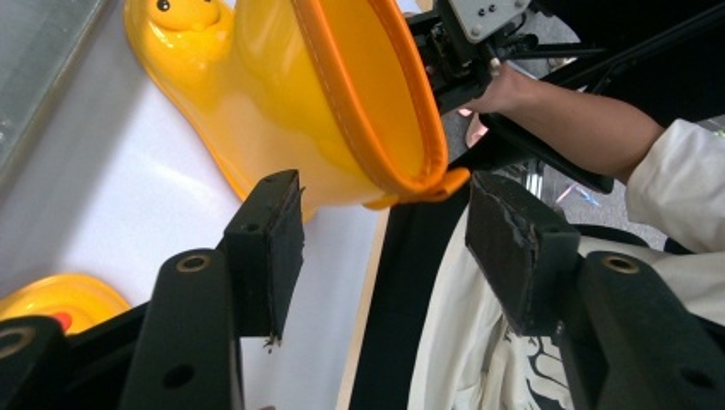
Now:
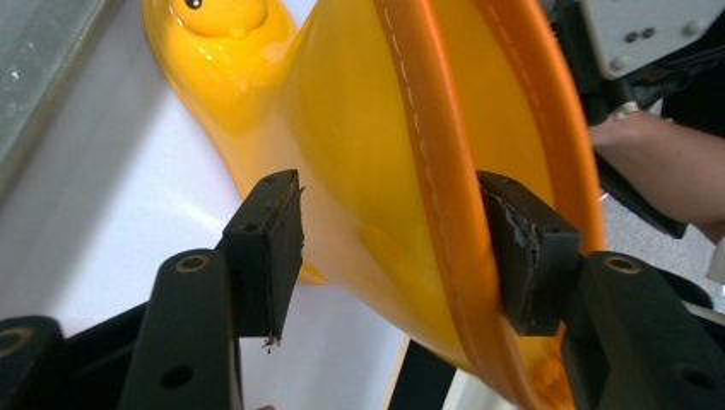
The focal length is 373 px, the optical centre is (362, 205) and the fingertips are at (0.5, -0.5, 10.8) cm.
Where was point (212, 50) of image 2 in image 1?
[179, 41]
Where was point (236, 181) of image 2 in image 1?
[210, 150]
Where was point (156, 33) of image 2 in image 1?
[135, 35]
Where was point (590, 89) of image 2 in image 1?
[473, 56]
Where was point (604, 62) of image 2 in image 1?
[467, 30]
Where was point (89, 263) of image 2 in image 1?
[92, 216]
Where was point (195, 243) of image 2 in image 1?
[179, 199]
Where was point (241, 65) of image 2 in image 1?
[204, 52]
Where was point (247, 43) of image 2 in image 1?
[206, 35]
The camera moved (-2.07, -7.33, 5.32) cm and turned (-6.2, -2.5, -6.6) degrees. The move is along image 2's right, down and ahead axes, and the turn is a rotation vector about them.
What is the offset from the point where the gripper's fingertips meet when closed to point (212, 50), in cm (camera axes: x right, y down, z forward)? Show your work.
Same point in image 1: (179, 41)
Lens distortion: small
Without the rotation = (179, 41) rotated by (6.2, 2.5, 6.6) degrees = (212, -26)
Disparity in y = -26 − 50 = -76 px
Pixels from centre = -26 − 205 = -231 px
Depth = (focal length × move down − pixels from centre × move ahead) / disparity = (373 × (-7.33) − (-231) × 5.32) / (-76) = (-2734.09 − (-1228.92)) / (-76) = -1505.17 / (-76) = 19.8 cm
Right of the camera = (x − centre x) × depth / focal length = (212 − 362) × 19.8 / 373 = -8.0 cm
Down from the camera = (y − centre y) × depth / focal length = (50 − 205) × 19.8 / 373 = -8.2 cm
From the fingertips = (right, down, depth) − fingertips = (-8.0, -8.2, 19.8) − (0.5, -0.5, 10.8) = (-8.5, -7.7, 9.0) cm
If I closed now, would that point be between the fingertips? no
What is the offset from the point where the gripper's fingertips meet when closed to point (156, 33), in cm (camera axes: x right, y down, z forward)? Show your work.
Same point in image 1: (135, 35)
Lens distortion: small
Without the rotation = (135, 35) rotated by (6.2, 2.5, 6.6) degrees = (168, -37)
Disparity in y = -37 − 33 = -70 px
Pixels from centre = -37 − 205 = -242 px
Depth = (focal length × move down − pixels from centre × move ahead) / disparity = (373 × (-7.33) − (-242) × 5.32) / (-70) = (-2734.09 − (-1287.44)) / (-70) = -1446.65 / (-70) = 20.7 cm
Right of the camera ≈ -11.6 cm
Down from the camera ≈ -9.6 cm
From the fingertips = (right, down, depth) − fingertips = (-11.6, -9.6, 20.7) − (0.5, -0.5, 10.8) = (-12.1, -9.1, 9.9) cm
If I closed now, would that point be between the fingertips? no
